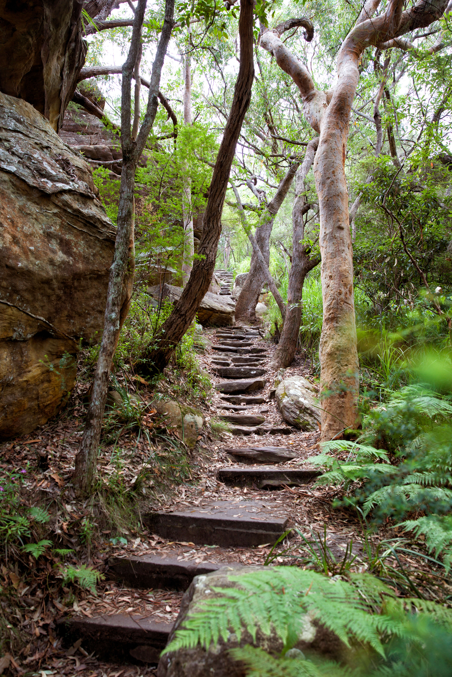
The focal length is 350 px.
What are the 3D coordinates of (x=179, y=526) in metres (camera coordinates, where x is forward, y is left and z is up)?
(2.84, 0.37, -1.50)

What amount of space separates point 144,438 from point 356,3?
977 cm

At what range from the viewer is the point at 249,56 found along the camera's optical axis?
3.89 m

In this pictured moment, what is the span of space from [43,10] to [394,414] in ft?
14.7

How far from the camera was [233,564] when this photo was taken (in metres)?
2.34

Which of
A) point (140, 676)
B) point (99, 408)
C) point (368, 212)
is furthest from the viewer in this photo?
point (368, 212)

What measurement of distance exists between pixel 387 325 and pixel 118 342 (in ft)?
12.0

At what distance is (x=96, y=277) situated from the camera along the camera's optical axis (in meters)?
3.38

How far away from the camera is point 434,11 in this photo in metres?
4.82

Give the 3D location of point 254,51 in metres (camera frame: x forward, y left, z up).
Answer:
(8.52, -0.69, 6.90)

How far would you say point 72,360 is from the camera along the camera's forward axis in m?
3.28

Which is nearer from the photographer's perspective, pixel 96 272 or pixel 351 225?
pixel 96 272

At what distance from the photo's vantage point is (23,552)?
2143 millimetres

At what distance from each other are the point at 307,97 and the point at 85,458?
5528 millimetres

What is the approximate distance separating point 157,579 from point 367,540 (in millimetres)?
1428

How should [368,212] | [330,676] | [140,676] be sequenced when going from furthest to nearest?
[368,212] → [140,676] → [330,676]

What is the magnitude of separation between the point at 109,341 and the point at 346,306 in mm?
2572

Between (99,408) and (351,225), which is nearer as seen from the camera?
(99,408)

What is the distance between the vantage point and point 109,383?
3.77m

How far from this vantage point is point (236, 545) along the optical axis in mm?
2668

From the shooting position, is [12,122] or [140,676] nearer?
[140,676]

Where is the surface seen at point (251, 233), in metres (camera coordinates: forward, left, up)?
(8.93, -0.65, 2.64)

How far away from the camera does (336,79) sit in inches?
179
